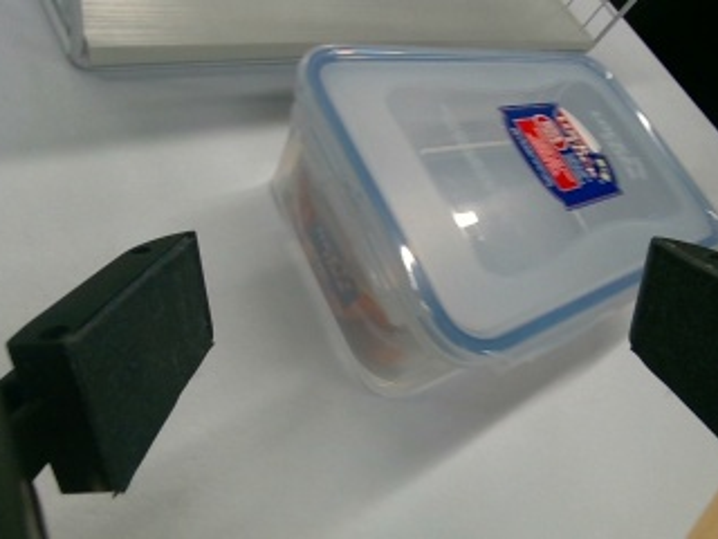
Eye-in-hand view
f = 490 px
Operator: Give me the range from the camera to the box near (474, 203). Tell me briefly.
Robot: 16.6 centimeters from the camera.
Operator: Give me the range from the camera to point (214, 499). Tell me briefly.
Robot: 15.1 centimeters from the camera.
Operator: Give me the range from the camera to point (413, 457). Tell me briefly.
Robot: 18.3 centimeters from the camera.
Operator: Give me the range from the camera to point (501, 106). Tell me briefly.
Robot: 19.8 centimeters from the camera.
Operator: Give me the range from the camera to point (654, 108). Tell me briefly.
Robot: 42.7 centimeters from the camera.
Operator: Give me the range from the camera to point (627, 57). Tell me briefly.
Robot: 45.9 centimeters from the camera.
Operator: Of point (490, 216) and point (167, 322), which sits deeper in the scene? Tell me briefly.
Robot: Looks like point (490, 216).
